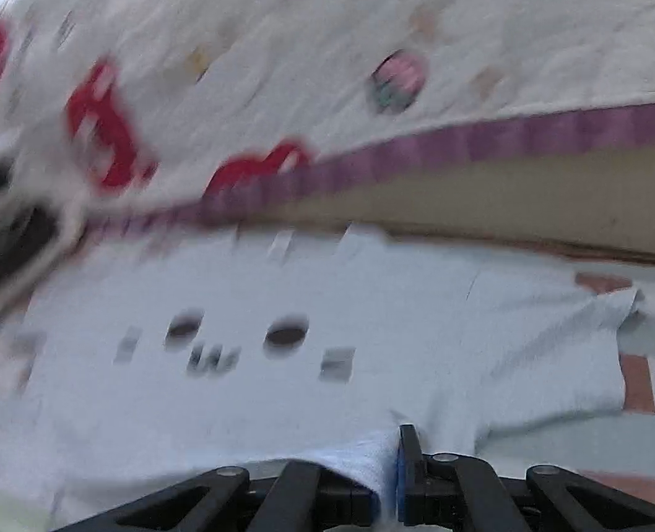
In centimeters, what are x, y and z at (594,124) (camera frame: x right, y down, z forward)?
(25.3, -14.9, 38.2)

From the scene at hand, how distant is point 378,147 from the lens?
52.1cm

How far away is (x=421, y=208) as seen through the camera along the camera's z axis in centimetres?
55.2

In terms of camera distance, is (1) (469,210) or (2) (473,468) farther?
(1) (469,210)

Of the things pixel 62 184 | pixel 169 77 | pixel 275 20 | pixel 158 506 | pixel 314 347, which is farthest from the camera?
pixel 62 184

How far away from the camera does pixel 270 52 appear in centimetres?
53.1

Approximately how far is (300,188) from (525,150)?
290 mm

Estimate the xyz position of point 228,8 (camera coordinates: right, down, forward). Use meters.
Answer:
(-0.137, -0.338, 0.524)

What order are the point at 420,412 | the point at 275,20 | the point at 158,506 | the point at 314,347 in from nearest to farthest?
the point at 158,506 < the point at 420,412 < the point at 314,347 < the point at 275,20

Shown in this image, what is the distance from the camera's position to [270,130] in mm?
584

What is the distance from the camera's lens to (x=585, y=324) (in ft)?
1.16

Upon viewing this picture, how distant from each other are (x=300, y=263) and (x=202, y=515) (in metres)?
0.48

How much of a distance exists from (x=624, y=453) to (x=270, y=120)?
1.748 ft

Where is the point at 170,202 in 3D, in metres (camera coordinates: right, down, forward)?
(-0.256, -0.108, 0.719)

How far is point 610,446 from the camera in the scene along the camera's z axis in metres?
0.26

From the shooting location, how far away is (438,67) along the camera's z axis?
17.72 inches

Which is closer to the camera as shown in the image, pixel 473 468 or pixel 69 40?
pixel 473 468

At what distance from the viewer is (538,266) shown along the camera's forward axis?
0.47 metres

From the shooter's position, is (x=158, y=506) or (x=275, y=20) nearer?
(x=158, y=506)

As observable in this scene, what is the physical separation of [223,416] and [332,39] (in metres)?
0.42

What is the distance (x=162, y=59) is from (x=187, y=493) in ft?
2.18

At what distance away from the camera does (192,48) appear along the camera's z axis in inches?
22.58

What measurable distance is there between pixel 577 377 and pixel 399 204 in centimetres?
31.5
